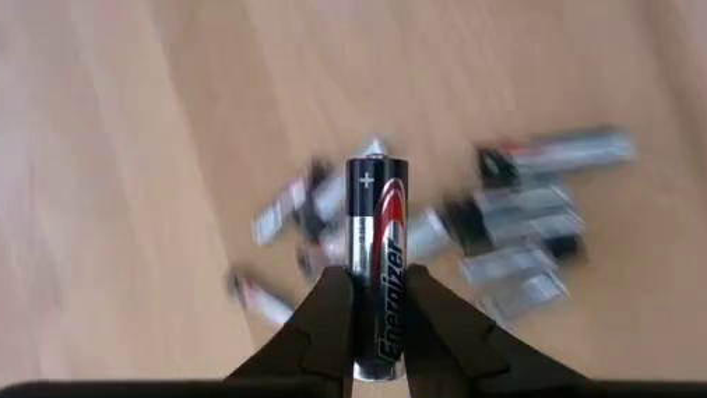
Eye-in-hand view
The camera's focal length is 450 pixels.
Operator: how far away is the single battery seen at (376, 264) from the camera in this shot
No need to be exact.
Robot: approx. 0.09 metres
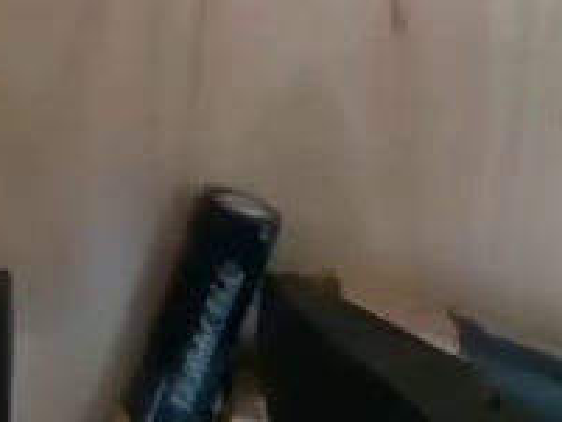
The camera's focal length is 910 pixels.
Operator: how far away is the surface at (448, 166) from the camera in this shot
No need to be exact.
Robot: approx. 0.12 metres
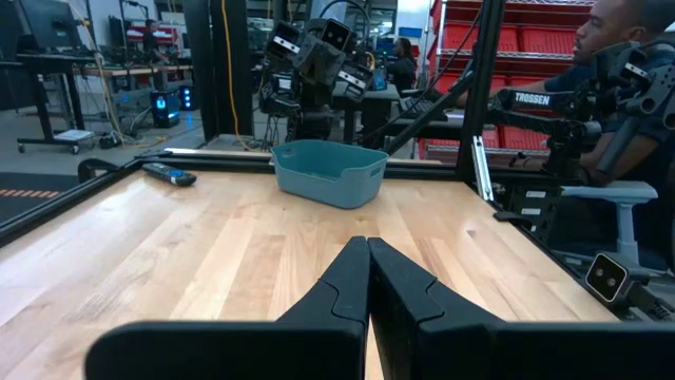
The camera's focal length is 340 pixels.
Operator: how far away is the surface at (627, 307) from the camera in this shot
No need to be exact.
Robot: approx. 0.37 metres
